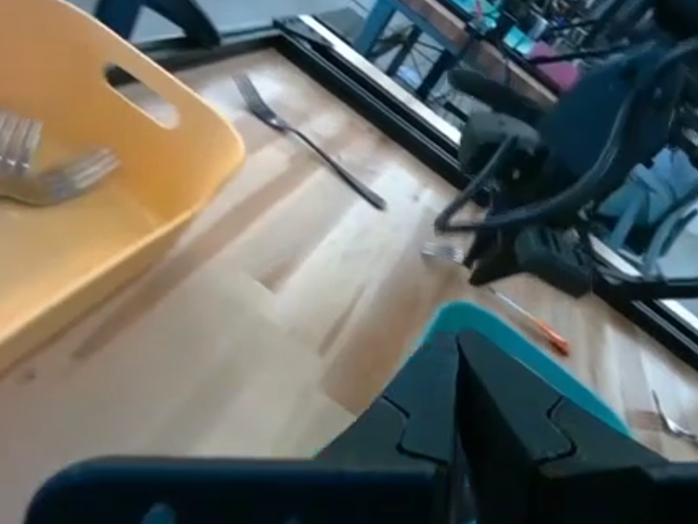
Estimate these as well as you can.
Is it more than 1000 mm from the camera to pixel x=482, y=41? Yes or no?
Yes.
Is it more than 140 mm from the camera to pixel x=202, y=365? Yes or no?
Yes.
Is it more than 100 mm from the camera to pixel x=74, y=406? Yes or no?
Yes.
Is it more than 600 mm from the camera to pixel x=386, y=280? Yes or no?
No.
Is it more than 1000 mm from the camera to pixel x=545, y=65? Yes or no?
Yes.
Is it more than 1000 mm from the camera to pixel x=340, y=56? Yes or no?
No.
